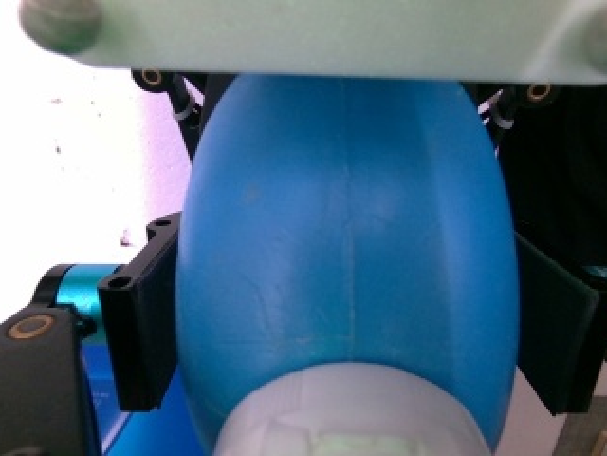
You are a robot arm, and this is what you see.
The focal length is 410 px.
Q: Need depth of point (84, 276) from the camera. I need it in cm.
A: 7.8
Q: distance camera the bottle at (346, 238)
I need it in cm.
A: 5.6
Q: 20 cm: is point (148, 265) farther than that from the camera?
A: no
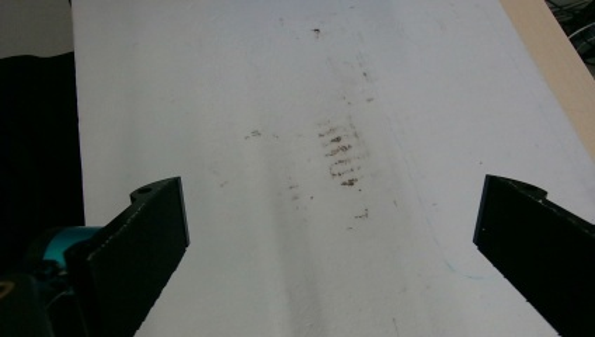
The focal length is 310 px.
Q: Need depth of point (411, 124) from the camera. I need it in cm.
A: 32.0
Q: distance camera the tabletop at (281, 84)
I need it in cm.
A: 32.2
Q: 3 cm: is point (124, 291) farther than that from the camera?
A: yes
